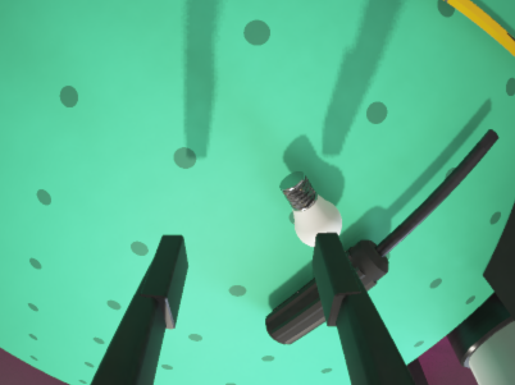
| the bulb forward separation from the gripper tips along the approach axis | 1.7 centimeters |
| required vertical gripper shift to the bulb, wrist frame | up 0.7 centimeters |
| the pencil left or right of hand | right |
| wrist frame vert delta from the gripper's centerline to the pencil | up 9.5 centimeters |
